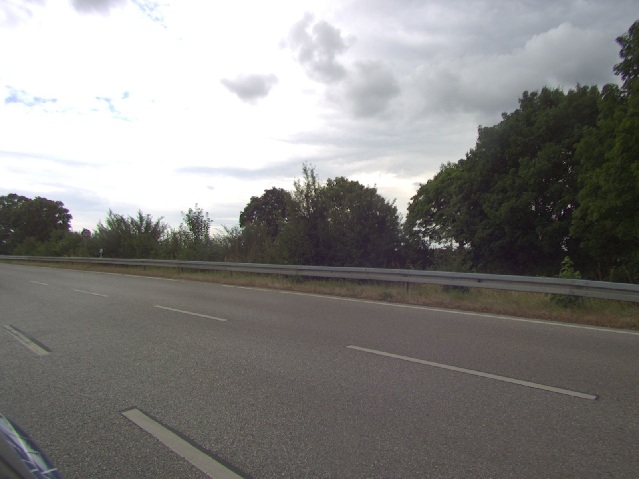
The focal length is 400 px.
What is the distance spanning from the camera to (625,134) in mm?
10746

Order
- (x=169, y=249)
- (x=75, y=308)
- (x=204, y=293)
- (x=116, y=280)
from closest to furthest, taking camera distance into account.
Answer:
(x=75, y=308) < (x=204, y=293) < (x=116, y=280) < (x=169, y=249)

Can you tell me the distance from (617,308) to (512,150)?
15307 millimetres

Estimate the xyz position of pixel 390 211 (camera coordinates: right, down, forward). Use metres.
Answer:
(2.44, -0.94, 13.55)

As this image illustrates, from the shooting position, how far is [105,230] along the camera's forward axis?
2803cm

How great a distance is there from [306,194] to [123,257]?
18283 mm

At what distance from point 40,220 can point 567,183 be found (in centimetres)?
6354

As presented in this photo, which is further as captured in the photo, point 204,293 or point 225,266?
point 225,266

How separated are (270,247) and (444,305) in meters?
9.86

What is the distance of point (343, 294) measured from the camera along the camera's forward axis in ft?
35.9

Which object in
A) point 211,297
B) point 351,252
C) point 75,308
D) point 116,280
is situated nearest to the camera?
point 75,308

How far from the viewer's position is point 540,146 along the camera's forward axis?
20557 mm

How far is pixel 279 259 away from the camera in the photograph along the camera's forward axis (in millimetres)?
17203

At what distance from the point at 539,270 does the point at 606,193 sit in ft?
32.4

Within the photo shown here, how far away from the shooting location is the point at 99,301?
1090 centimetres

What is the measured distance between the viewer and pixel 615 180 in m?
11.2

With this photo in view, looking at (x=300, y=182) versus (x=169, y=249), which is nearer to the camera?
(x=300, y=182)

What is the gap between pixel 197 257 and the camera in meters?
20.0

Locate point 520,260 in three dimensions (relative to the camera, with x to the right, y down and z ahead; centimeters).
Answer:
(1066, 108, 2075)

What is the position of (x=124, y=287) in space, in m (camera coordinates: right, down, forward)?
(-7.01, 1.69, 14.57)

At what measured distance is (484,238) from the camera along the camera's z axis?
68.3 ft

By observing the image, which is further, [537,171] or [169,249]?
[169,249]

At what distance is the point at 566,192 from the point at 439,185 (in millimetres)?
15205
